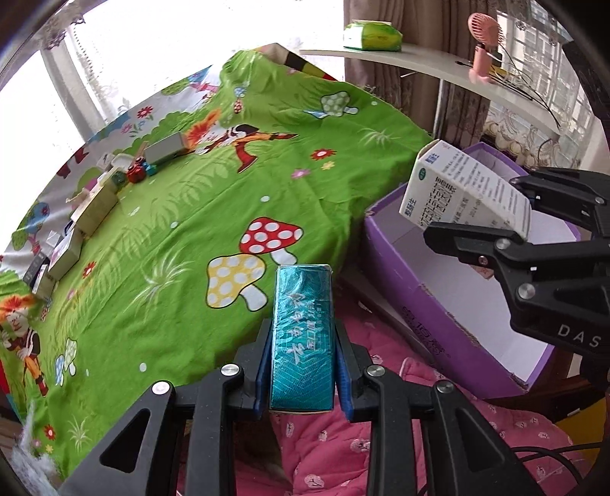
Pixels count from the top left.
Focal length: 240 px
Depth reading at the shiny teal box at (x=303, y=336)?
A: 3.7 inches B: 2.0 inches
A: 3.7 inches
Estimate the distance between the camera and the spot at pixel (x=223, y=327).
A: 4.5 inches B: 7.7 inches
B: 7.7 inches
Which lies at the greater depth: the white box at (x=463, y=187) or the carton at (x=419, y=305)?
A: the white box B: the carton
B: the carton
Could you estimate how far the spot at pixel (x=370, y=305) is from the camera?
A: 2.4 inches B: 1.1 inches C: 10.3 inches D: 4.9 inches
C: 10.3 inches
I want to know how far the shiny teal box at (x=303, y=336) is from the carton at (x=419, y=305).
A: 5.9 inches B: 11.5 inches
A: 5.9 inches
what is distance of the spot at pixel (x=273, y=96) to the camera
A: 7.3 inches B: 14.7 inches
B: 14.7 inches
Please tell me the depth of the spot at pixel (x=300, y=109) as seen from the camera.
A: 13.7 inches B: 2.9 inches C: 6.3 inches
A: 13.7 inches
